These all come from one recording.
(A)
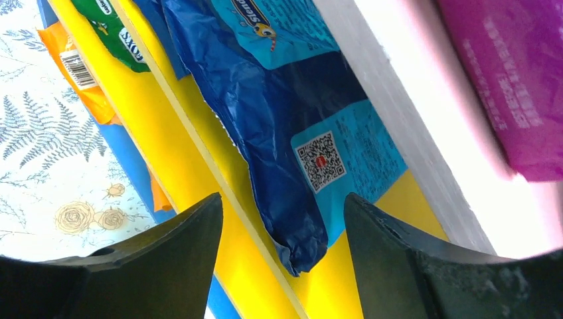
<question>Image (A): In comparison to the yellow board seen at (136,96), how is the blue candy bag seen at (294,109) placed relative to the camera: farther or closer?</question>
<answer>Closer</answer>
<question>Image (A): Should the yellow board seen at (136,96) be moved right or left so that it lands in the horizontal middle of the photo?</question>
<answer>Right</answer>
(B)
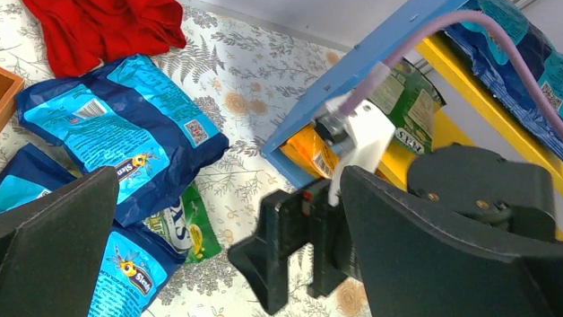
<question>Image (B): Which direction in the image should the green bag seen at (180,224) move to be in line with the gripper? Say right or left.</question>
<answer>Right</answer>
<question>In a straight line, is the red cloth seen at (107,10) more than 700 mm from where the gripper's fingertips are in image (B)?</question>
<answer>No</answer>
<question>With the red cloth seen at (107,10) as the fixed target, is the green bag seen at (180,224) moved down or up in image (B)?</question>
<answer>Up</answer>
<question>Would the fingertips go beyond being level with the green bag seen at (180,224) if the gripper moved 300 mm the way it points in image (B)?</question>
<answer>Yes</answer>
